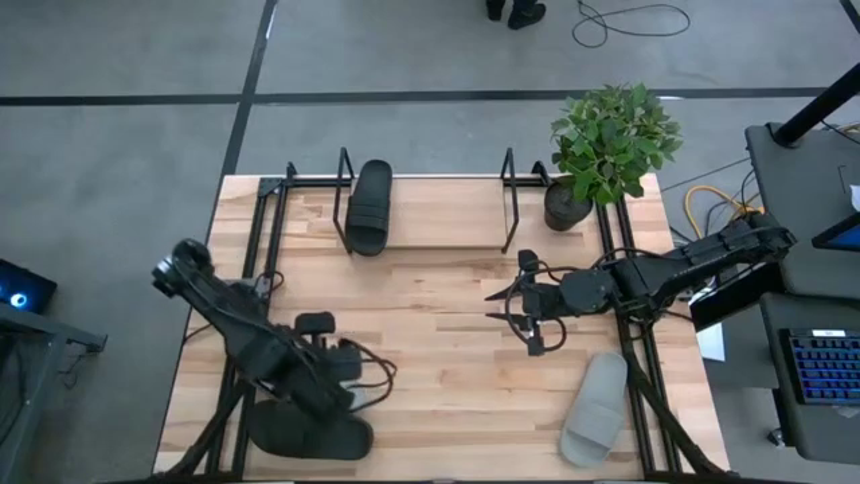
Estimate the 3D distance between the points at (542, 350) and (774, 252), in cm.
39.7
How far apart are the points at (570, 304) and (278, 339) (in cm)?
45.7
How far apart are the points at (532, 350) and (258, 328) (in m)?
0.430
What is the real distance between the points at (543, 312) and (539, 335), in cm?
6.3
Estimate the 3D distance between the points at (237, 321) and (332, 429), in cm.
22.9
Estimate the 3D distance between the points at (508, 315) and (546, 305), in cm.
8.8
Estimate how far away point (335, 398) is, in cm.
54.9
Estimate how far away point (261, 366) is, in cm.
51.8
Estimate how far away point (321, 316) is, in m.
0.712
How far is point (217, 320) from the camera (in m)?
0.555
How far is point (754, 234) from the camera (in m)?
0.664
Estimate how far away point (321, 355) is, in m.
0.652
